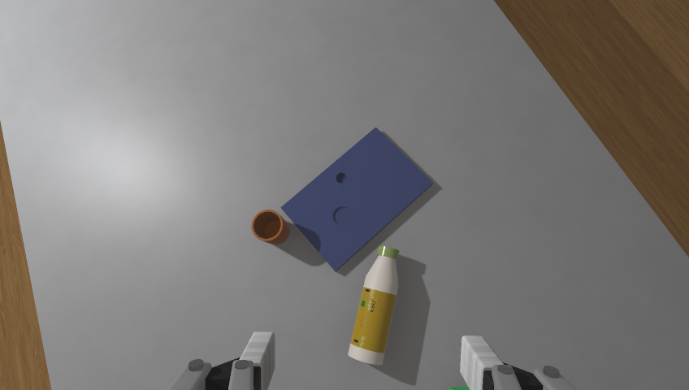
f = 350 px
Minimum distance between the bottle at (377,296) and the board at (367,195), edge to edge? 0.018 m.
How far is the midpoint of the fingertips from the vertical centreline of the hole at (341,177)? 0.200 m.
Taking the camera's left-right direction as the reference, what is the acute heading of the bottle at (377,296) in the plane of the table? 76°.
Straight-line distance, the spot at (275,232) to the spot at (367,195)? 0.153 m.
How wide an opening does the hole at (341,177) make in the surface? 0.017 m.
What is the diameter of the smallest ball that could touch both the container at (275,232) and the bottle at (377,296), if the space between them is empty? 0.131 m.
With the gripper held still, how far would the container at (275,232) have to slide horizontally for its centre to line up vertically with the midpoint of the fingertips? 0.181 m.
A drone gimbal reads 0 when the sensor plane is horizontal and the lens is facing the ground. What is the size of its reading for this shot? 16°.
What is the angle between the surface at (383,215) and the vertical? 90°.
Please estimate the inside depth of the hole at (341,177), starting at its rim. 0.008 m.
